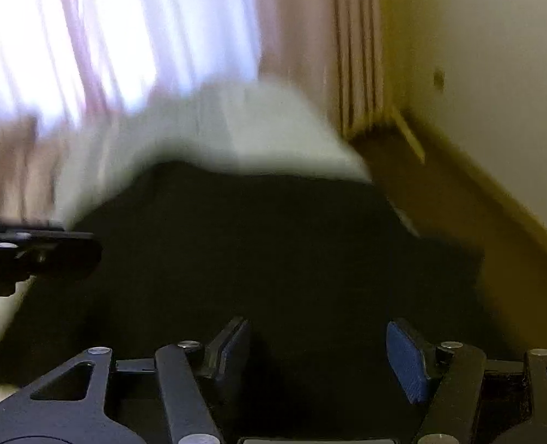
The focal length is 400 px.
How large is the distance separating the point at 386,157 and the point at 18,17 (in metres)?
1.756

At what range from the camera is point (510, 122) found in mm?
1168

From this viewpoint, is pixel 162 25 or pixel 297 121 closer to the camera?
pixel 297 121

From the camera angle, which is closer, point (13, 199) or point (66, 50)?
point (13, 199)

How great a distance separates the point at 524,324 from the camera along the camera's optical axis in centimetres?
104.5

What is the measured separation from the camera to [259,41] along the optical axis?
1595 millimetres

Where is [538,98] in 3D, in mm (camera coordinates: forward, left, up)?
(1011, -810, 388)

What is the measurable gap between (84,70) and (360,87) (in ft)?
4.020

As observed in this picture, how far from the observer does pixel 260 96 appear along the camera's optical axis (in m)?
1.012

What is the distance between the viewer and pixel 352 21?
1545mm

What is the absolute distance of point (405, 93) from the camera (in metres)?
1.777

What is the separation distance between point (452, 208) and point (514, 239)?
278 mm

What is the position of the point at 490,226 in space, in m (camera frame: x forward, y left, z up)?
(1.365, -0.812, -0.014)

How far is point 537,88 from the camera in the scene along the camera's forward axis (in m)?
0.995

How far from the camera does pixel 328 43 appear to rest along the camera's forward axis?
5.439 ft

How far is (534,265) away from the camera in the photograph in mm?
1191

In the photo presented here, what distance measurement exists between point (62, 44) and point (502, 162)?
5.850 feet

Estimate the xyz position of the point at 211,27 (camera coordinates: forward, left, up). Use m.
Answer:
(1.515, 0.269, 0.798)

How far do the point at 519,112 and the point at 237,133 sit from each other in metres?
0.920

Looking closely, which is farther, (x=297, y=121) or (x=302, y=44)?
(x=302, y=44)

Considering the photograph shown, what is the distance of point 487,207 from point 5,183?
1.587 metres
